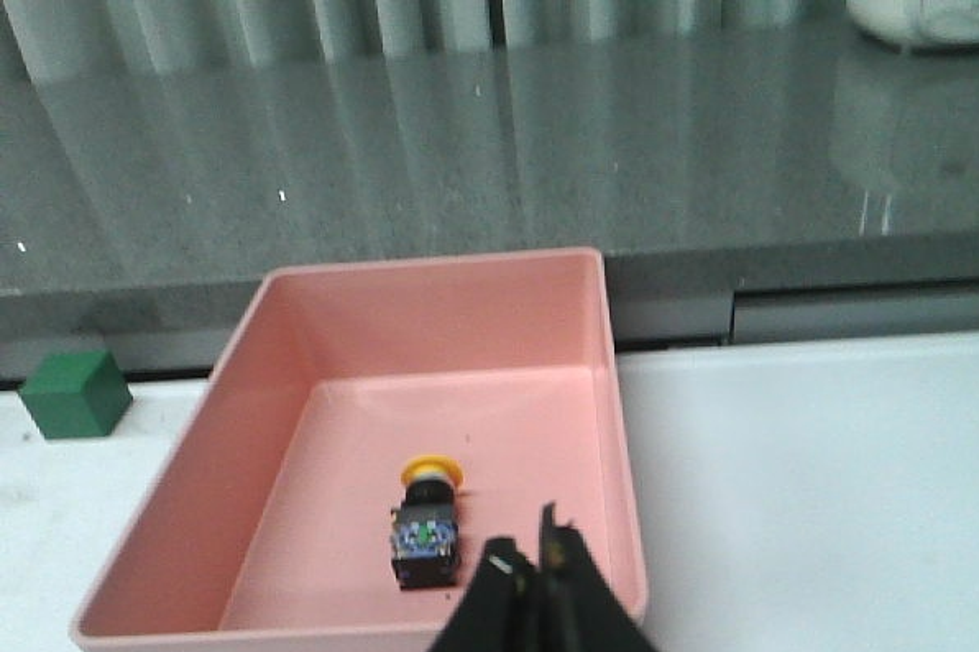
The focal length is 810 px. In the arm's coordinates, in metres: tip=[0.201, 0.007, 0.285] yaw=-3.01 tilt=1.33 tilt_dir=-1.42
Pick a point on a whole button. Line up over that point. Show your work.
Whole button: at (427, 529)
Spot straight below the gripper: below the image
Offset right in the image ≈ -0.084 m
Offset up in the image ≈ 0.253 m
Image right, in the arm's axes = (cos(yaw), sin(yaw)) = (cos(-3.01), sin(-3.01)) = (-0.991, -0.131)
Image up, in the arm's axes = (-sin(yaw), cos(yaw)) = (0.131, -0.991)
Move = offset right × image right + offset up × image up = -0.084 × (-0.991, -0.131) + 0.253 × (0.131, -0.991) = (0.116, -0.240) m
New position = tip + move = (0.201, 0.007) + (0.116, -0.240) = (0.317, -0.233) m
Distance to move = √(0.116² + (-0.240)²) = 0.267 m
Lined up already (within 0.02 m)? 0.267 ≥ 0.02, so no
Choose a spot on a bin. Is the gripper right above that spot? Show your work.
Bin: at (248, 380)
Spot straight below the gripper: below the image
Offset right in the image ≈ -0.198 m
Offset up in the image ≈ 0.348 m
Image right, in the arm's axes = (cos(yaw), sin(yaw)) = (cos(-3.01), sin(-3.01)) = (-0.991, -0.131)
Image up, in the arm's axes = (-sin(yaw), cos(yaw)) = (0.131, -0.991)
Move = offset right × image right + offset up × image up = -0.198 × (-0.991, -0.131) + 0.348 × (0.131, -0.991) = (0.242, -0.319) m
New position = tip + move = (0.201, 0.007) + (0.242, -0.319) = (0.443, -0.312) m
Distance to move = √(0.242² + (-0.319)²) = 0.400 m
Lined up (within 0.02 m)? 0.400 ≥ 0.02, so no
